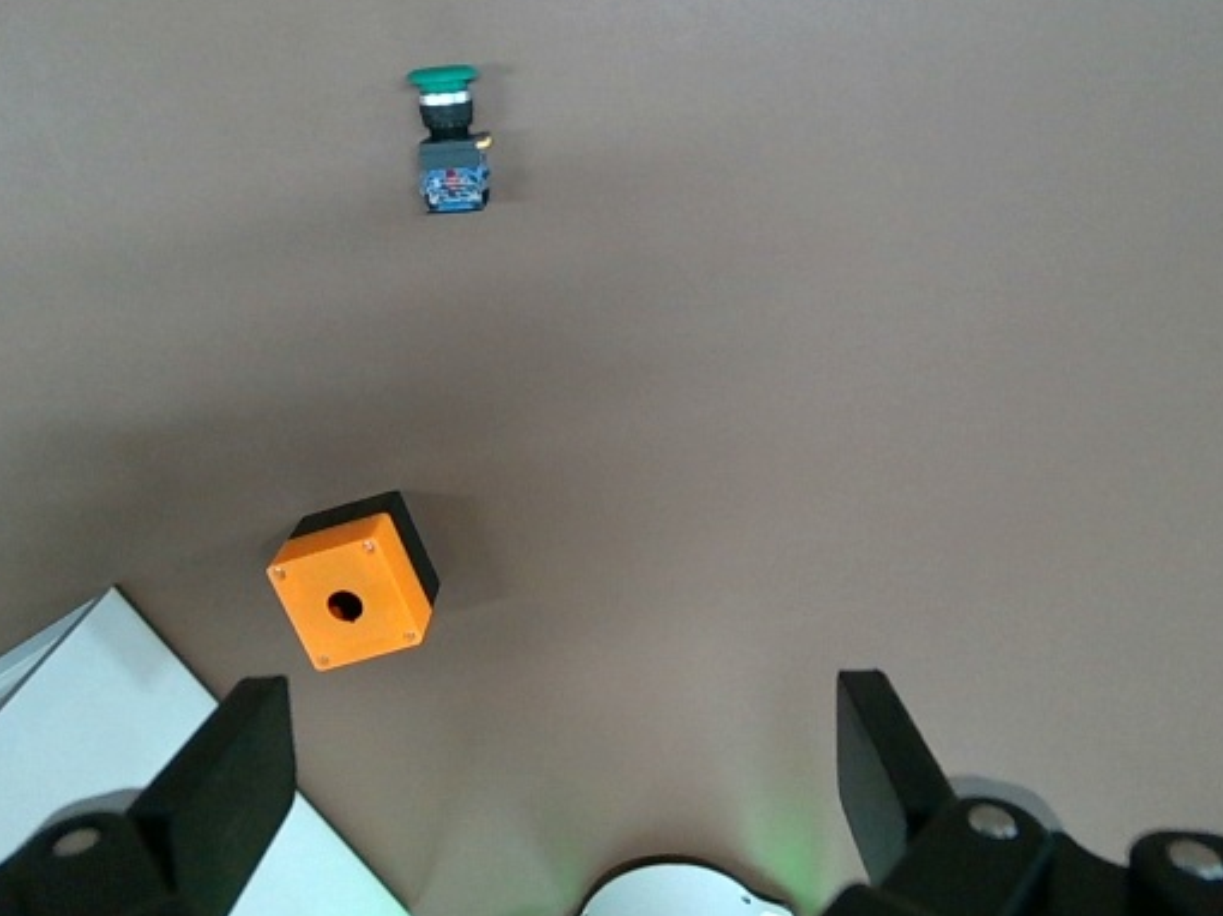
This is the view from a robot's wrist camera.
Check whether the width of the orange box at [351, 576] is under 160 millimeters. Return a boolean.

true

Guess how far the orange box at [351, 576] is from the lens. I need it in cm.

55 centimeters

